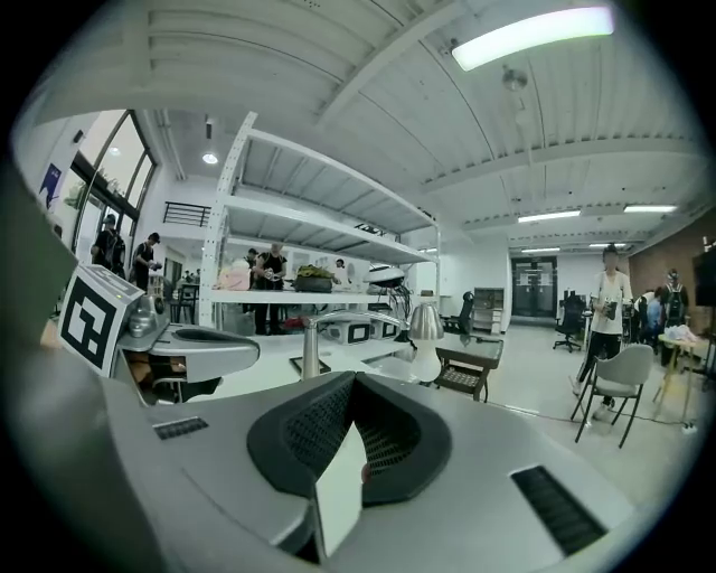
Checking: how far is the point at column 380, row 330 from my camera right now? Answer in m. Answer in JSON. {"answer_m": 1.41}
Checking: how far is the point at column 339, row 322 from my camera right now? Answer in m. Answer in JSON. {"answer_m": 1.23}
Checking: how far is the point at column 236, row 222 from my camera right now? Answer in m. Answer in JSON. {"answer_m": 0.84}
